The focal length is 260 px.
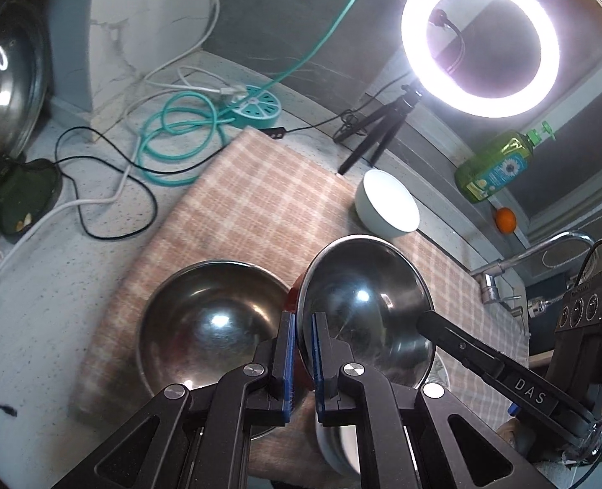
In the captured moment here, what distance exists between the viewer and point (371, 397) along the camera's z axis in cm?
6.3

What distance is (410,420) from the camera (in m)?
0.062

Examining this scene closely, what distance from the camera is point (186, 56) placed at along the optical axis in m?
0.379

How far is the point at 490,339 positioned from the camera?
0.436m

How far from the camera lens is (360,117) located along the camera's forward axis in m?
0.466

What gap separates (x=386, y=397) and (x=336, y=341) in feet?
0.122

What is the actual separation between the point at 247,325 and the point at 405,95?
40.5 centimetres

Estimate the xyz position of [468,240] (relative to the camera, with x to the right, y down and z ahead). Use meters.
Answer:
(0.455, -0.014, 0.594)

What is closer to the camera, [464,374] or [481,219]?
[464,374]

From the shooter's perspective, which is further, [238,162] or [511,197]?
[511,197]

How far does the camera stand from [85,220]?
24.1cm

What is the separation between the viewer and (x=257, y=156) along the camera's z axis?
0.359 meters

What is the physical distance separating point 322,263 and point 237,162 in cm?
24.0

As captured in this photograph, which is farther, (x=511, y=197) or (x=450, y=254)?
(x=511, y=197)

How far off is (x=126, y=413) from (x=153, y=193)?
10.59 inches

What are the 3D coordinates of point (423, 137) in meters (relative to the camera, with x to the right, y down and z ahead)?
(0.305, -0.270, 0.550)

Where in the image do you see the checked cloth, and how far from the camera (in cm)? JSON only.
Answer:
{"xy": [240, 209], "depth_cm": 30.9}

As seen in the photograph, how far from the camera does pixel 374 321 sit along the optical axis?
0.177 metres
